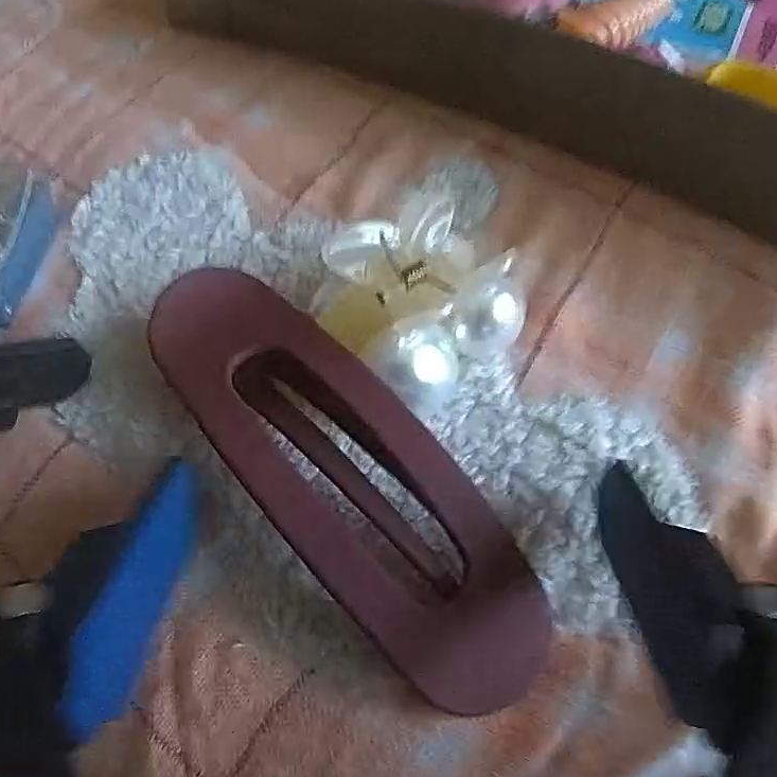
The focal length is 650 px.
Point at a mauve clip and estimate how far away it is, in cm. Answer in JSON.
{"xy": [463, 624], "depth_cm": 10.2}
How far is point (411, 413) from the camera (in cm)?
12.0
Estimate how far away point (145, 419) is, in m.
0.138
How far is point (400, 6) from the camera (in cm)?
16.7
